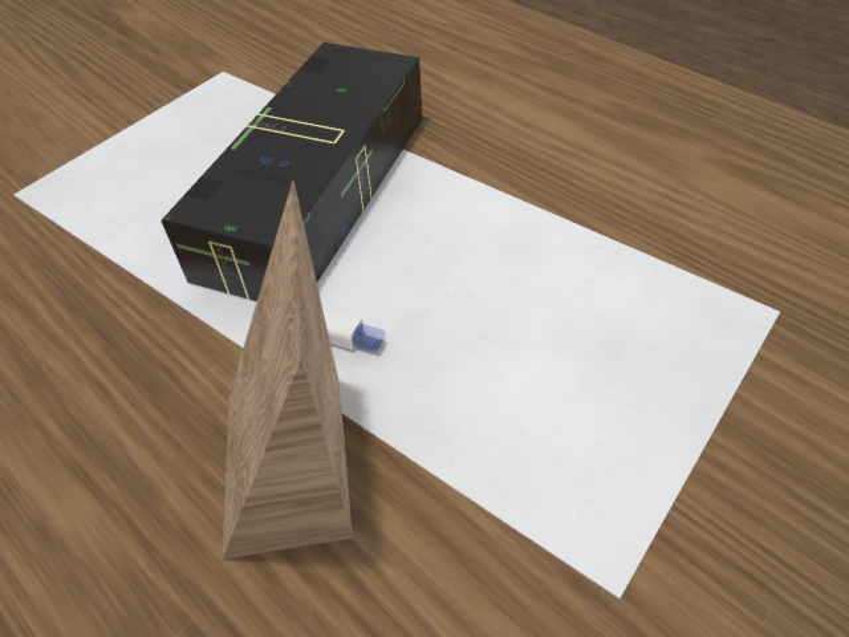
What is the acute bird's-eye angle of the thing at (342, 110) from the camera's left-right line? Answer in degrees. 70
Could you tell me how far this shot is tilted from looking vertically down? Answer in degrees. 41
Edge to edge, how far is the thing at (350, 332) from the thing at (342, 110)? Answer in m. 0.015
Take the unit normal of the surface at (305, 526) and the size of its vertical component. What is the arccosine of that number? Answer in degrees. 90
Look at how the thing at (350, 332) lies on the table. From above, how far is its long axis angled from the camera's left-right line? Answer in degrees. 22
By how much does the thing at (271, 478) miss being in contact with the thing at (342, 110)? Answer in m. 0.054
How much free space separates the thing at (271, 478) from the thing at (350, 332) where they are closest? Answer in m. 0.020
